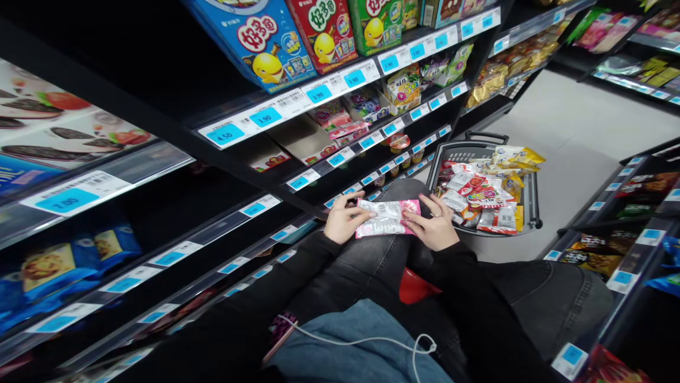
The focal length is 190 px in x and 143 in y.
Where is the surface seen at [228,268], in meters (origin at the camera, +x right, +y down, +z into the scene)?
(-0.347, 0.333, 0.725)

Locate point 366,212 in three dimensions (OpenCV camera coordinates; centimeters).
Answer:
(5.1, 5.4, 35.6)

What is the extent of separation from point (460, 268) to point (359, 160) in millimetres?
603

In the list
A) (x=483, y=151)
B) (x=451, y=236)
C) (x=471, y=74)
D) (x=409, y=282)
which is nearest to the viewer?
(x=451, y=236)

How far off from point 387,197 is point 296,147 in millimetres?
324

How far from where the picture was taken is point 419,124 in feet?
2.548

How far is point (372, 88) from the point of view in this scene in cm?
51.3

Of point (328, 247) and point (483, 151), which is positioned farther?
point (483, 151)

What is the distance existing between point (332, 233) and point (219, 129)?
26.6 cm

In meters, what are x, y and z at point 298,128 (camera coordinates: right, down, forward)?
(-0.115, -0.246, 0.614)

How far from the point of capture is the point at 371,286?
33.0 centimetres

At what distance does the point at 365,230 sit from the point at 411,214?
0.100 m

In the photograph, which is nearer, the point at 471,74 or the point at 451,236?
the point at 451,236

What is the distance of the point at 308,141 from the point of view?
0.576 metres

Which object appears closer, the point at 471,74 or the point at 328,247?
the point at 328,247

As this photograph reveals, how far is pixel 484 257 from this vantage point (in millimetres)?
773

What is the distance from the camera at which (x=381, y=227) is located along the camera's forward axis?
34.7cm

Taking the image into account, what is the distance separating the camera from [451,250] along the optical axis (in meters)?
0.303

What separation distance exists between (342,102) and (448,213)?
0.453 meters

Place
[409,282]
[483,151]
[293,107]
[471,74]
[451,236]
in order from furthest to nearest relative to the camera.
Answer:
[483,151]
[471,74]
[409,282]
[293,107]
[451,236]

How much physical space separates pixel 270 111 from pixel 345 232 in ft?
0.939

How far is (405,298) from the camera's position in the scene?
0.372 meters

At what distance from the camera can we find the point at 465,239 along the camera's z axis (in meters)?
0.813
